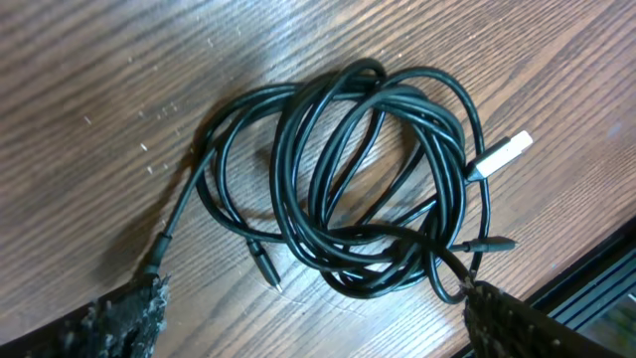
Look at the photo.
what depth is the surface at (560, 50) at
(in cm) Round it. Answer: approx. 19 cm
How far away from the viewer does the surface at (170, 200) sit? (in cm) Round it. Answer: approx. 15 cm
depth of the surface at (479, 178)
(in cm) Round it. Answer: approx. 16 cm
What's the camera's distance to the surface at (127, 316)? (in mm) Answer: approx. 78 mm
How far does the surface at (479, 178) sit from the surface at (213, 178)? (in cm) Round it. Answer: approx. 13 cm
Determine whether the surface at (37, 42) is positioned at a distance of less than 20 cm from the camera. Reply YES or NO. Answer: YES
